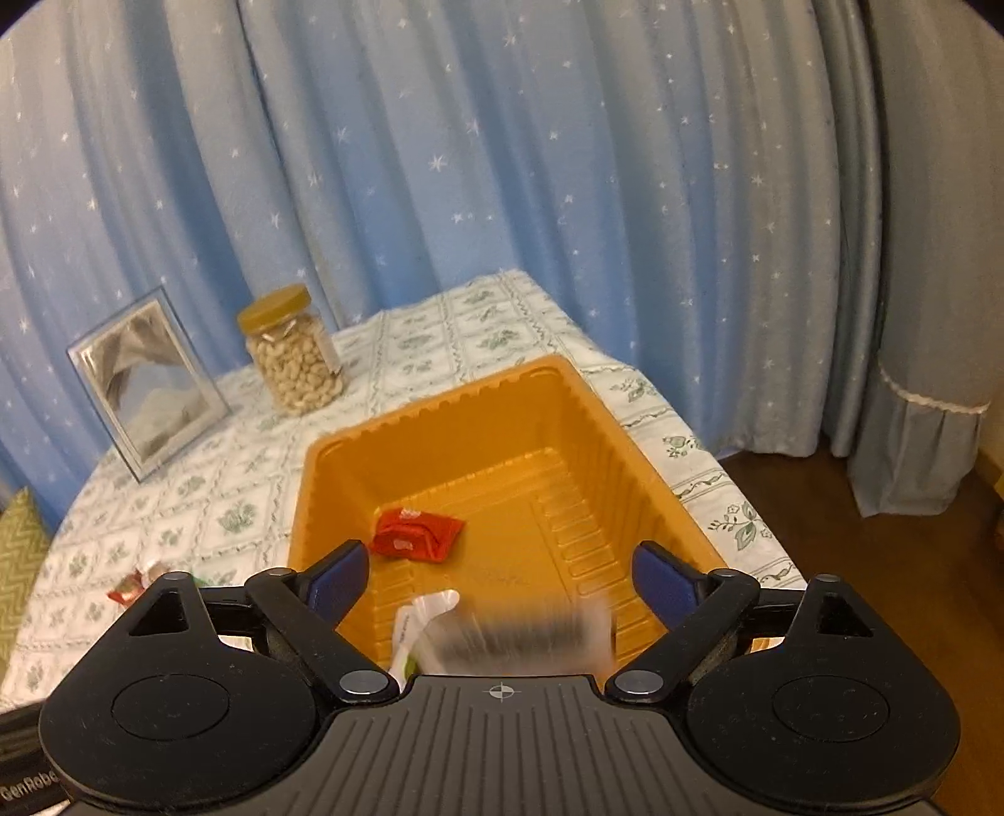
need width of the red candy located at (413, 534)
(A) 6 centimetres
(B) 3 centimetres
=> (B) 3 centimetres
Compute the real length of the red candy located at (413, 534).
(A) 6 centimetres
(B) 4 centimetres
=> (A) 6 centimetres
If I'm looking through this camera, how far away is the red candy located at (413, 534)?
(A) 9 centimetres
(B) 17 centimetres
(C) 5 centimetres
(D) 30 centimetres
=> (D) 30 centimetres
